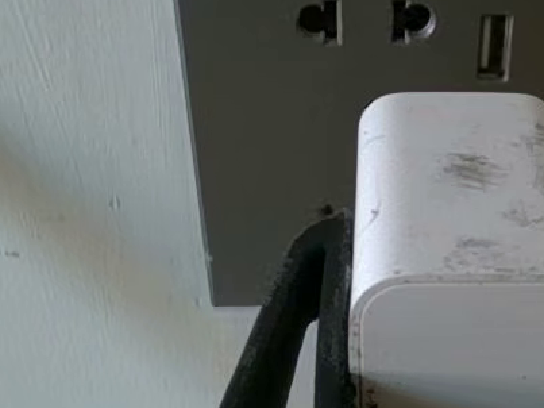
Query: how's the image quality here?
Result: it's a bit soft and dim, but the main things are still easy to make out.
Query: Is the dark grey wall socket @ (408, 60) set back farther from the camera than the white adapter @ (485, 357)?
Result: yes
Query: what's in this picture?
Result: a close-up of a dark grey wall outlet panel with a scuffed white adapter in front of it, and a black gripper-like part reaching in from the bottom.
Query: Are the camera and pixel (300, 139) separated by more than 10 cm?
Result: yes
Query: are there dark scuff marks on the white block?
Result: yes, there are several dark smudges on it.
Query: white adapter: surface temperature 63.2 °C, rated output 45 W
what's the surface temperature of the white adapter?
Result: 63.2 °C
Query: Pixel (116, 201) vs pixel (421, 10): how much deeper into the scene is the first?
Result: approximately 2.7 cm
